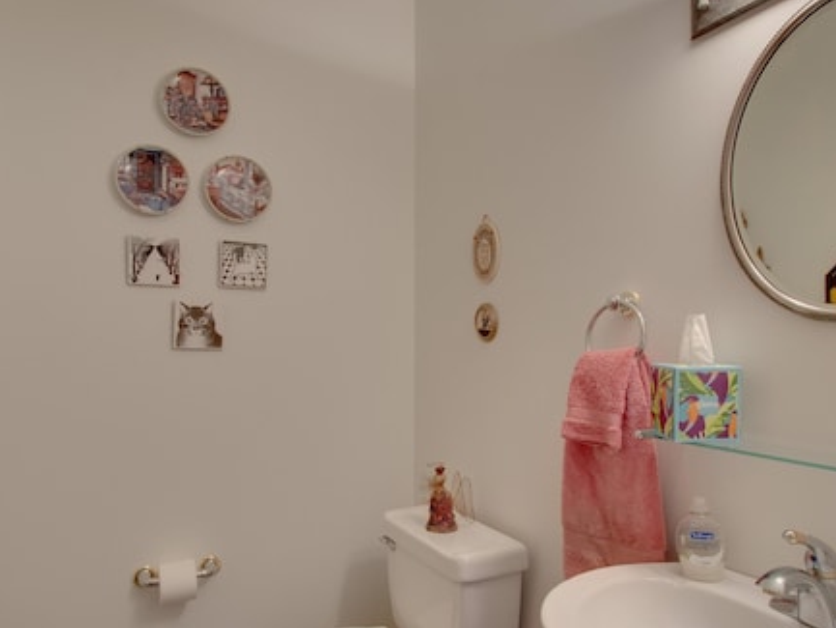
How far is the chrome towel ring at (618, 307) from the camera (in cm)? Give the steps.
Endpoints: (584, 332), (647, 333)
True size ≈ 13.7 cm
Size in pixels = √((647 − 584)² + (333 − 332)²) = 63 px
Focal length ≈ 570 px
Distance = focal length × true size / size in pixels = 570 × 13.7 / 63 = 124.0 cm
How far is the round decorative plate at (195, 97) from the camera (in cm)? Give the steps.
Endpoints: (160, 100), (230, 100)
True size ≈ 22.2 cm
Size in pixels = 230 − 160 = 70 px
Distance = focal length × true size / size in pixels = 570 × 22.2 / 70 = 180.8 cm
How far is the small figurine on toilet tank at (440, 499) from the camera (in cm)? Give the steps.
Endpoints: (441, 464), (441, 533)
True size ≈ 19.5 cm
Size in pixels = 533 − 464 = 69 px
Distance = focal length × true size / size in pixels = 570 × 19.5 / 69 = 161.1 cm
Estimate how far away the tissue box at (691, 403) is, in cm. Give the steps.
Endpoints: (651, 403), (739, 403)
True size ≈ 14.9 cm
Size in pixels = 739 − 651 = 88 px
Distance = focal length × true size / size in pixels = 570 × 14.9 / 88 = 96.5 cm
